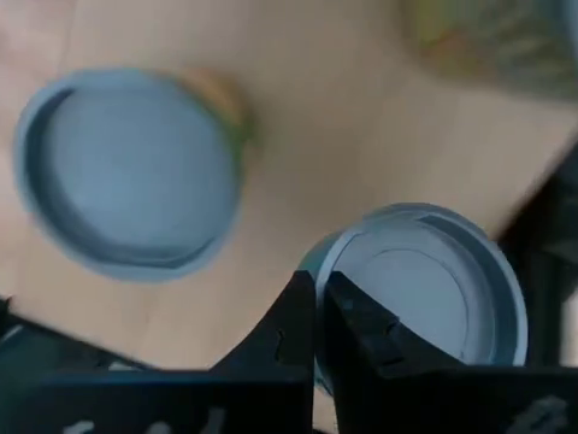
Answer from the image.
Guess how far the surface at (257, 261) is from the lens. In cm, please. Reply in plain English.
The depth of the surface at (257, 261) is 17.4cm.
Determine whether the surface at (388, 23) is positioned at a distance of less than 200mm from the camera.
yes
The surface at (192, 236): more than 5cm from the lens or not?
yes
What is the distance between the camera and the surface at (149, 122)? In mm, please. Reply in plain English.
The distance from the camera to the surface at (149, 122) is 101mm.
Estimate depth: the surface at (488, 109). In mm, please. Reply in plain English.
The estimated depth of the surface at (488, 109) from the camera is 146mm.
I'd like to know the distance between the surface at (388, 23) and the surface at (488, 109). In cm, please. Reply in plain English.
The actual distance between the surface at (388, 23) and the surface at (488, 109) is close to 4.9cm.
